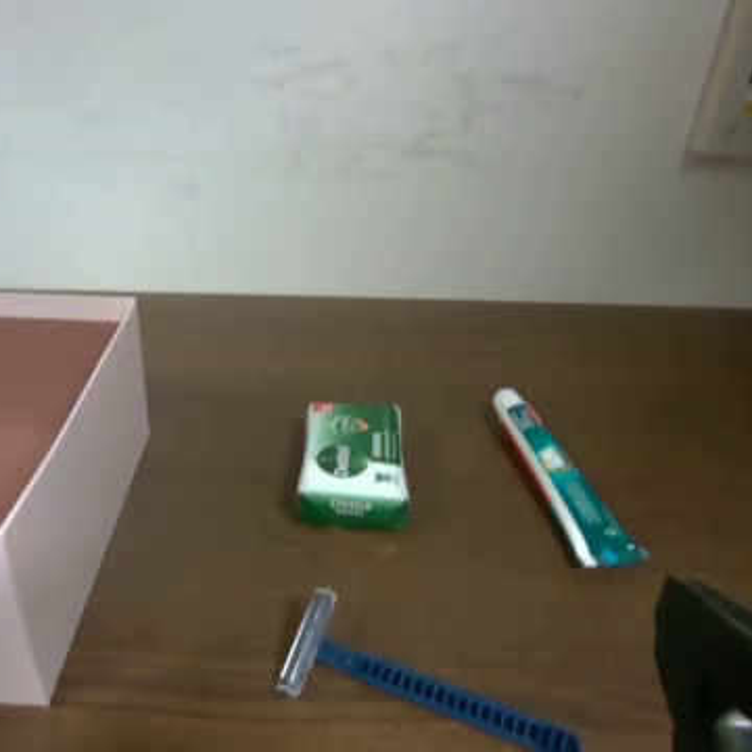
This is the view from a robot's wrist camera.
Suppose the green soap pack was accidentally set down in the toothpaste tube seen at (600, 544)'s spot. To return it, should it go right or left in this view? left
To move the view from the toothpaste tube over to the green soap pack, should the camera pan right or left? left
